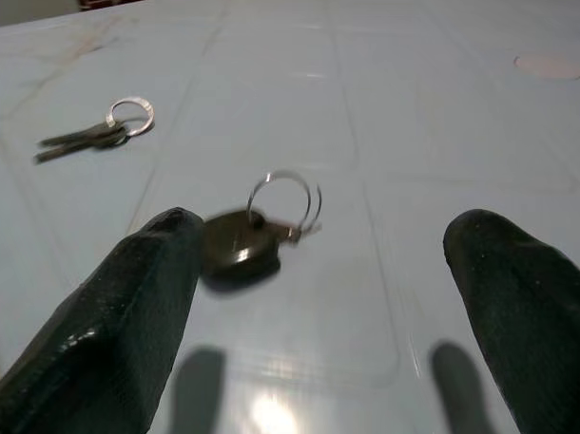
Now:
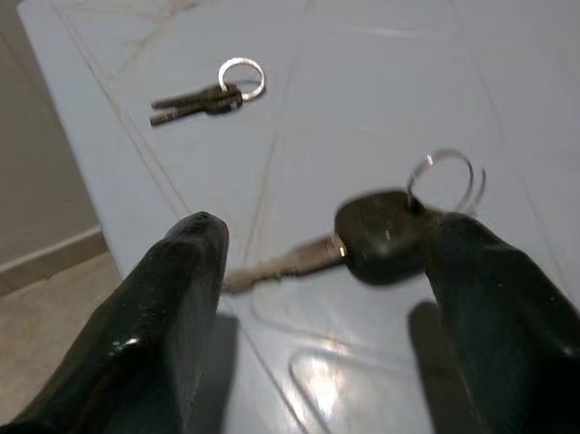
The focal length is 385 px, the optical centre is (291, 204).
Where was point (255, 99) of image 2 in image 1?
[141, 134]
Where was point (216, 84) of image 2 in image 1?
[104, 121]
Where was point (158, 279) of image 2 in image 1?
on the gripper
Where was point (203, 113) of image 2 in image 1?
[89, 148]
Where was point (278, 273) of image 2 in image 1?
hidden
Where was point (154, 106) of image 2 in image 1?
[43, 144]
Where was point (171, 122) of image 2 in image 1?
[57, 157]
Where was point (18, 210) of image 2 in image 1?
out of view
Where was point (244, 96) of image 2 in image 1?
[131, 132]
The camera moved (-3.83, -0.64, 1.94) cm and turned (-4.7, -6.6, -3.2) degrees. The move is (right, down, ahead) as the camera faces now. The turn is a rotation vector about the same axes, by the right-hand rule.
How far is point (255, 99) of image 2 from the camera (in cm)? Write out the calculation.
Same point in image 1: (141, 134)
Lens distortion: small
With the camera's turn undone = (141, 134) rotated by (4.7, 6.6, 3.2) degrees = (193, 97)
Disparity in x = 193 - 255 = -62 px
Pixels from centre = 193 - 291 = -98 px
Depth = (focal length × move right - pixels from centre × move ahead) / disparity = (385 × (-3.83) - (-98) × 1.94) / (-62) = (-1474.55 - (-190.12)) / (-62) = -1284.43 / (-62) = 20.7 cm
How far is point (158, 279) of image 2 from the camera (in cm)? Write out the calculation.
Same point in image 1: it moves with the camera, so can't triangulate
Estimated depth ≈ 6.8 cm
